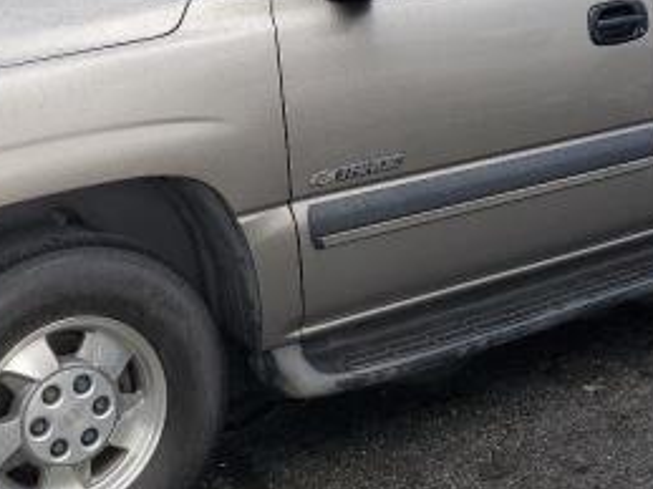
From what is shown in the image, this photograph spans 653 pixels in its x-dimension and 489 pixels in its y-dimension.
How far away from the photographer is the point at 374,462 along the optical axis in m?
3.86

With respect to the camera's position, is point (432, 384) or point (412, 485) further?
point (432, 384)

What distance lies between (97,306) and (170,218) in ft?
1.38

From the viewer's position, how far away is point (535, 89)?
3755 mm

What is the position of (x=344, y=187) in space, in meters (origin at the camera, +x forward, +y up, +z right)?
(3.45, 0.14, 0.04)

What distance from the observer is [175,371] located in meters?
3.26

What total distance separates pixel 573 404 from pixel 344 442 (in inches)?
29.2

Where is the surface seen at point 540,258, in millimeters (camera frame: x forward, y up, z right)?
(3975, -39, 614)

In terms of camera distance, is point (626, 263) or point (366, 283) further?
point (626, 263)

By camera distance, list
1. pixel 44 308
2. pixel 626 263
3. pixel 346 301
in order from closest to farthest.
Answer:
pixel 44 308 → pixel 346 301 → pixel 626 263

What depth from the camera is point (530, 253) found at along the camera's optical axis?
3.94 metres

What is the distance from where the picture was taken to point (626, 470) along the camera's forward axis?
380 cm

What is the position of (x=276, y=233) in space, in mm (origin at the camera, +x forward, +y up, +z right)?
(3349, 28, -123)

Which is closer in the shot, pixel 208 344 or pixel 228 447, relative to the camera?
pixel 208 344

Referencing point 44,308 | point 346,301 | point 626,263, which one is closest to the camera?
point 44,308

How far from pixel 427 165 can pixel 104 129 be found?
3.06 feet

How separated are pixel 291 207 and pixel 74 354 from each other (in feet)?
2.08

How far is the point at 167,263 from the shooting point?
11.3 feet

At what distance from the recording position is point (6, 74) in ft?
9.68

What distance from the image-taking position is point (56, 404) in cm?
311

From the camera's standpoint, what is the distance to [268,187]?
331cm

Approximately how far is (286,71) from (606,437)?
150 centimetres

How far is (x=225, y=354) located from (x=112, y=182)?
651mm
